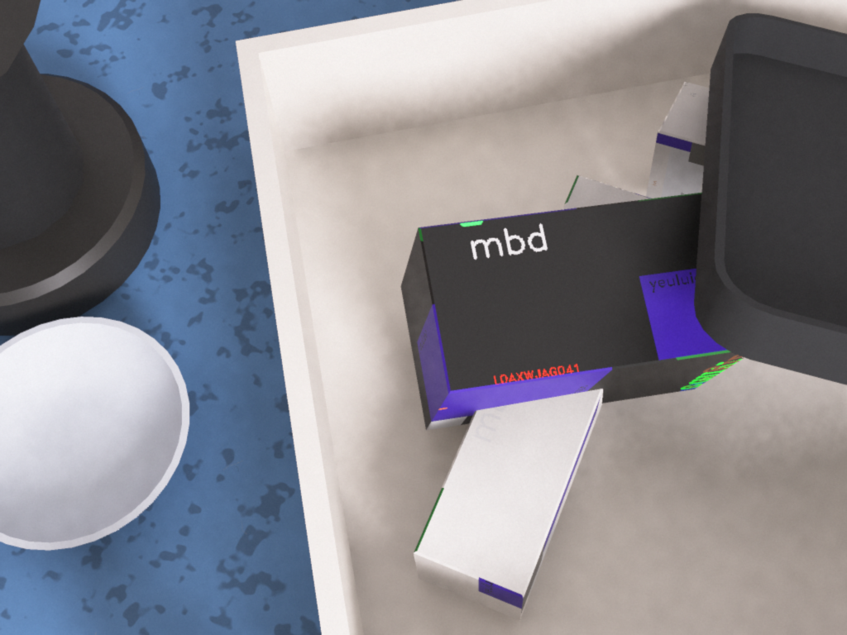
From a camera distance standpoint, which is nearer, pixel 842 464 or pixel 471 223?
pixel 471 223

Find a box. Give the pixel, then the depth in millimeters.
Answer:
(557, 307), 397 millimeters

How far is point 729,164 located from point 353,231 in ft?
0.579

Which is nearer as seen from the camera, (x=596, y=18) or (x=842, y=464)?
(x=842, y=464)

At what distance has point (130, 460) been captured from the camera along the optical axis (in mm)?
465

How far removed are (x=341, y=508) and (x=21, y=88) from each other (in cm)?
20.8

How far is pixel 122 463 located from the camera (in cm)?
46.5

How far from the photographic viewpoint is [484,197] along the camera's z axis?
1.702 feet

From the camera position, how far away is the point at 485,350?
1.277ft

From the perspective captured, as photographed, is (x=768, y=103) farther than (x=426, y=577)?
Yes

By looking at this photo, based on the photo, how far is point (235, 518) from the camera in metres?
0.456

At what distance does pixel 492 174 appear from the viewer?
1.720 ft

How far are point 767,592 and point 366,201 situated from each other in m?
0.247

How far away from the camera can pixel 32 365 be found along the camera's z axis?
0.475 m

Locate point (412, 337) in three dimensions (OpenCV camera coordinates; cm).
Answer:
(-0.5, 0.8, 45.3)

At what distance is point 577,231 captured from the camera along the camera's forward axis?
0.406 meters

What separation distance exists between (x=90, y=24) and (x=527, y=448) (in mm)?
342

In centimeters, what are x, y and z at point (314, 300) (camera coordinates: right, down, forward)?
(-4.9, -0.8, 49.8)
